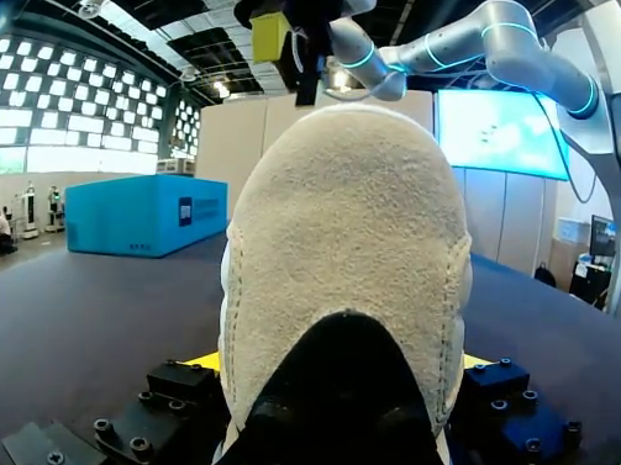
Input: closer to camera: pixel 246,126 or pixel 314,217?
Output: pixel 314,217
Input: Is it more than 0.64m from the camera to pixel 131,230?
Output: no
Input: How far away does pixel 489,190 sit from the point where this was shot?
Output: about 1.98m
Input: Range to pixel 388,30?
Output: about 3.79m
Input: how far is it pixel 131,230 to pixel 314,217
Output: about 0.46m
